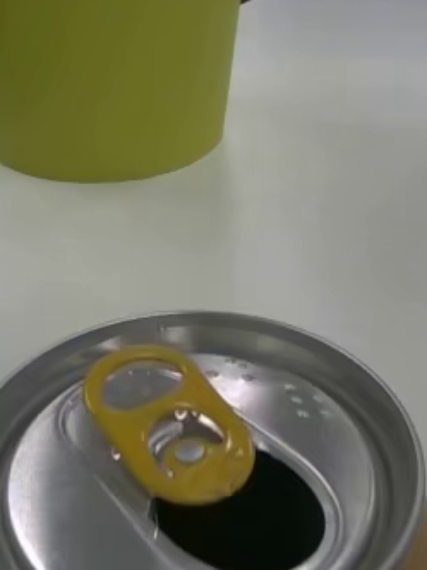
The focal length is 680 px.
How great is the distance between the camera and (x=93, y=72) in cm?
35.9

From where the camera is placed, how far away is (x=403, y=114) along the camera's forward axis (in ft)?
1.636

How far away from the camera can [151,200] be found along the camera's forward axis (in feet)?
1.264

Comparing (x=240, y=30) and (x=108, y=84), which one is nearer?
(x=108, y=84)

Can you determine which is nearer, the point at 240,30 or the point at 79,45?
the point at 79,45

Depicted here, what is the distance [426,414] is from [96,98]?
236mm

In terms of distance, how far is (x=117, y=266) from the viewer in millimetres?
331

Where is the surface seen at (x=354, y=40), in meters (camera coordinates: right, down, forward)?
(0.129, -0.224, 0.639)

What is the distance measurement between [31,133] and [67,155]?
23mm

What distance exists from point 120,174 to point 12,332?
5.63 inches

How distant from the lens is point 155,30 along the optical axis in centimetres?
35.4

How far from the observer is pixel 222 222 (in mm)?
367

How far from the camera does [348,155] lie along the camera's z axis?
44.0 centimetres

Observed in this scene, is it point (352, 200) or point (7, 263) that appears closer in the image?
point (7, 263)

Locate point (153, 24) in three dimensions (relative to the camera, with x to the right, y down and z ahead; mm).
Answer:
(-31, -132, 352)

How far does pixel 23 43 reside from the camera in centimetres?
35.0

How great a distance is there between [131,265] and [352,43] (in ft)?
1.311
